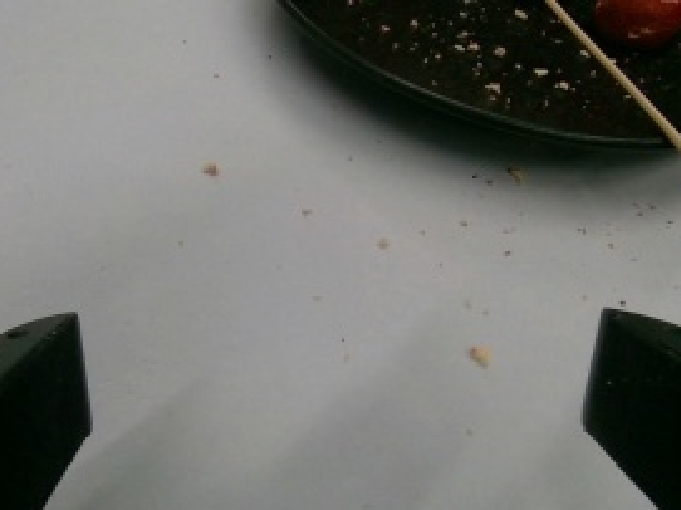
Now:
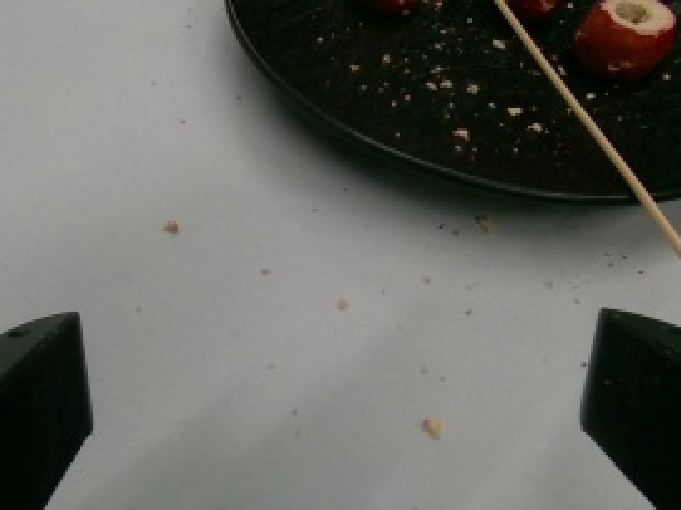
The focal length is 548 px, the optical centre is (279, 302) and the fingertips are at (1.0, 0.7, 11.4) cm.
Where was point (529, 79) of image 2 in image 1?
[552, 46]
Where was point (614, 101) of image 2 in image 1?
[635, 67]
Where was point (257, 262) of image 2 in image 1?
[297, 203]
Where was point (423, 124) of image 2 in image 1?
[455, 78]
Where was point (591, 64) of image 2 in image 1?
[612, 32]
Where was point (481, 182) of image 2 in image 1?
[518, 124]
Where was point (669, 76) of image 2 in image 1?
out of view
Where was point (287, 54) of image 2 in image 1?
[321, 11]
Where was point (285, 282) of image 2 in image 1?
[325, 222]
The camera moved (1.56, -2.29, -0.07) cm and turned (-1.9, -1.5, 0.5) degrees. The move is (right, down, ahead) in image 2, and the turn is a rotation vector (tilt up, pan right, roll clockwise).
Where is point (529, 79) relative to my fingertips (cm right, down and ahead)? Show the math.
In image 1: (552, 46)
Lens distortion: small
Corrected for the turn = (552, 46) rotated by (1.9, 1.5, -0.5) degrees = (572, 17)
Parallax in y = 17 − 79 = -62 px
Pixels from centre = 17 − 302 = -285 px
Depth = (focal length × move down − pixels from centre × move ahead) / parallax = (548 × (-2.29) − (-285) × (-0.07)) / (-62) = (-1254.92 − 19.95) / (-62) = -1274.87 / (-62) = 20.6 cm
Right of the camera ≈ 9.5 cm
Down from the camera ≈ -8.4 cm
Offset = (right, down, depth) − fingertips = (9.5, -8.4, 20.6) − (1.0, 0.7, 11.4) = (8.5, -9.1, 9.2) cm
Between the fingers? no
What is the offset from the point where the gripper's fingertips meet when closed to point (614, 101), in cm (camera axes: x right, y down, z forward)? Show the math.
In image 1: (635, 67)
Lens distortion: small
Corrected for the turn = (635, 67) rotated by (1.9, 1.5, -0.5) degrees = (659, 37)
Parallax in y = 37 − 101 = -64 px
Pixels from centre = 37 − 302 = -265 px
Depth = (focal length × move down − pixels from centre × move ahead) / parallax = (548 × (-2.29) − (-265) × (-0.07)) / (-64) = (-1254.92 − 18.55) / (-64) = -1273.47 / (-64) = 19.9 cm
Right of the camera = (x − centre x) × depth / focal length = (614 − 279) × 19.9 / 548 = 12.2 cm
Down from the camera = (y − centre y) × depth / focal length = (101 − 302) × 19.9 / 548 = -7.3 cm
Offset = (right, down, depth) − fingertips = (12.2, -7.3, 19.9) − (1.0, 0.7, 11.4) = (11.2, -8.0, 8.5) cm
Between the fingers? no
